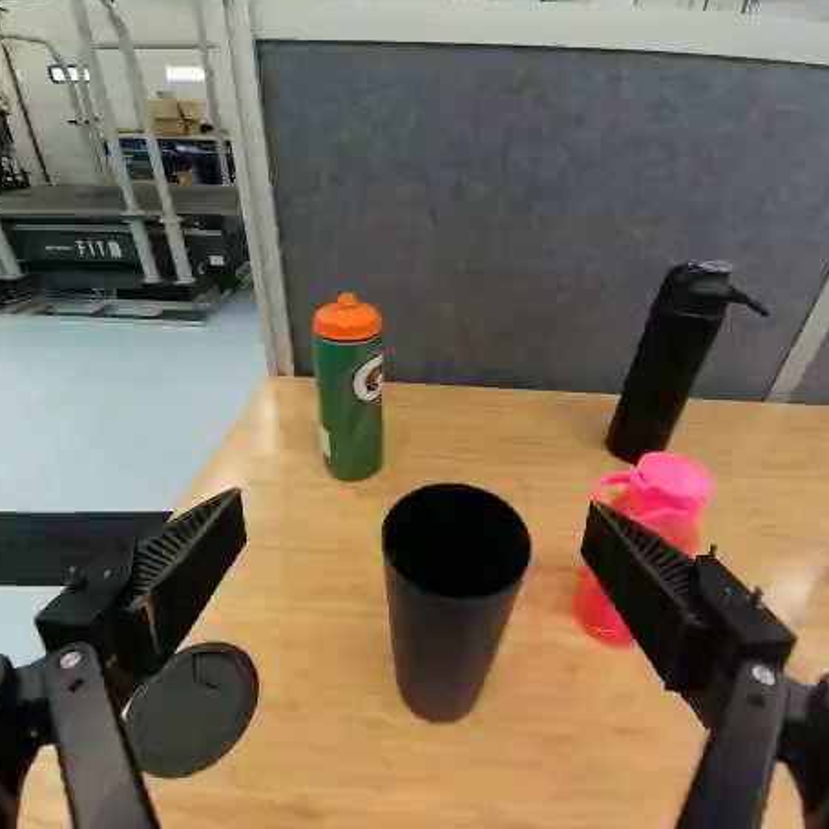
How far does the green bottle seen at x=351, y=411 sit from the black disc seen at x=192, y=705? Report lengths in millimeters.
285 mm
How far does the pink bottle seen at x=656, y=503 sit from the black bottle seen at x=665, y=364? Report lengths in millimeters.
275 mm
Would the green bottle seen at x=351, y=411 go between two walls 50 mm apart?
no
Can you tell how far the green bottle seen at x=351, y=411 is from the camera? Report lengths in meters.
0.477 m
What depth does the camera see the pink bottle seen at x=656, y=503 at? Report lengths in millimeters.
297 mm
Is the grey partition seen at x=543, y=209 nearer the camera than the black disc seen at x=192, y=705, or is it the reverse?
the black disc
